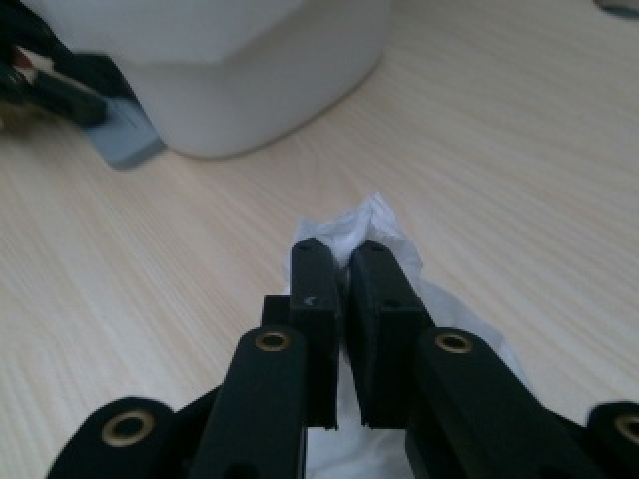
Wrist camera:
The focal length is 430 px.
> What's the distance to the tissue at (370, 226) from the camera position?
The tissue at (370, 226) sits about 0.126 m away.
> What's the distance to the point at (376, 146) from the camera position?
The point at (376, 146) sits about 0.258 m away.
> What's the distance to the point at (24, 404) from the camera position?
The point at (24, 404) sits about 0.185 m away.
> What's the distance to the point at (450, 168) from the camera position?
The point at (450, 168) sits about 0.247 m away.
